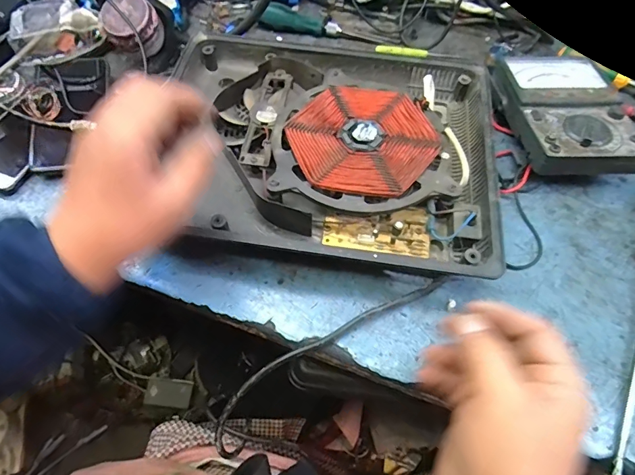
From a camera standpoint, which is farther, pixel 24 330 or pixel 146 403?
pixel 146 403

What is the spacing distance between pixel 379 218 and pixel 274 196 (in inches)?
4.08

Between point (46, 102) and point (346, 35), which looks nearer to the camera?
point (46, 102)

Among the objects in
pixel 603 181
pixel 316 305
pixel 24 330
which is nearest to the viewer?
pixel 24 330

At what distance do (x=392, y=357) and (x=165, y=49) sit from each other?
0.465 meters

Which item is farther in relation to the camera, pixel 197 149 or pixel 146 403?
pixel 146 403

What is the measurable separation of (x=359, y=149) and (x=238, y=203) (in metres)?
0.129

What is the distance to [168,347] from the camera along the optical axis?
1140mm

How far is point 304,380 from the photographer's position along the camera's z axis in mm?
462

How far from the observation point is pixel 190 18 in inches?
24.33

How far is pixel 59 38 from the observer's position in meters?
0.541

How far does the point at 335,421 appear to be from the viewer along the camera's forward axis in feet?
3.349

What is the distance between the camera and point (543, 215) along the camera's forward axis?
439 mm

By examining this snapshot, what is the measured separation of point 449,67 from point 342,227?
0.801 ft

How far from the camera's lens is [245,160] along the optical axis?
424 mm

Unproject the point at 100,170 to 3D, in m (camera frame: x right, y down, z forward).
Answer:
(-0.137, -0.043, 0.268)

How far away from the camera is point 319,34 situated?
1.927ft

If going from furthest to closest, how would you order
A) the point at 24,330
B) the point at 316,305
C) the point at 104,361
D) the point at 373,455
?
1. the point at 104,361
2. the point at 373,455
3. the point at 316,305
4. the point at 24,330

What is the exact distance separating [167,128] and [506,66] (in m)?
0.402

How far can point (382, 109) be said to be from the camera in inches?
17.55

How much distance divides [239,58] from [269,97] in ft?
0.281

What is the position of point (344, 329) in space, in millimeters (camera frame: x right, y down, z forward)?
(23, 79, 364)

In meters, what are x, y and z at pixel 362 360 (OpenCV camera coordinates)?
(0.038, 0.104, 0.358)
